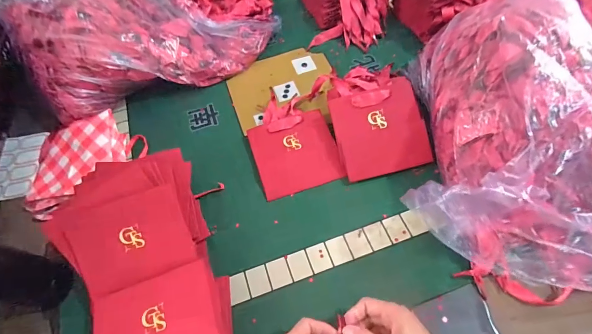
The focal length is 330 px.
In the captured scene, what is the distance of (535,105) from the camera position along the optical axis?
37.7 centimetres

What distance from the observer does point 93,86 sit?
1.858 feet

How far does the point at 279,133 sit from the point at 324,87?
0.147m

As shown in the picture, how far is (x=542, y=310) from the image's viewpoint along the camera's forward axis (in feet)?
1.374

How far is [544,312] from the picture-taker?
1.369 feet

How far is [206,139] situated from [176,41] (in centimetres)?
19.3

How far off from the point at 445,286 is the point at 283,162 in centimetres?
30.1

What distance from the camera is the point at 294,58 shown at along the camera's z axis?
69.7cm

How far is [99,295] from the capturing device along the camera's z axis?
0.405 meters

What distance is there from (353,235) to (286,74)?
1.178ft

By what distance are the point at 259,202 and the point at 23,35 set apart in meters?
0.491

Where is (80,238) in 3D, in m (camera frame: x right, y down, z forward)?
(-0.280, 0.093, 0.431)

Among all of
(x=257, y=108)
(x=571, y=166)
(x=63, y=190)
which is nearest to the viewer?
(x=571, y=166)

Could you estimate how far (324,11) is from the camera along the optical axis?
0.716m

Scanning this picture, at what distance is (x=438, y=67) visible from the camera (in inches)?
20.89

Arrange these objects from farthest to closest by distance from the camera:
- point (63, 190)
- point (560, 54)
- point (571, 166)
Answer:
1. point (63, 190)
2. point (560, 54)
3. point (571, 166)

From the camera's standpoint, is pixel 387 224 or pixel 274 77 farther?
pixel 274 77

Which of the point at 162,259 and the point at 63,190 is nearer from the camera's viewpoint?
the point at 162,259

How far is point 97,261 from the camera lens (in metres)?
0.421

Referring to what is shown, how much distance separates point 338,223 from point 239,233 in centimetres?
15.7

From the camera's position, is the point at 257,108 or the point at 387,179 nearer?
the point at 387,179

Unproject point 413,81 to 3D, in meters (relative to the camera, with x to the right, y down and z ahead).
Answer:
(0.214, -0.155, 0.605)

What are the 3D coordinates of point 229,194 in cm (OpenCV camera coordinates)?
(-10.8, 4.5, 53.8)
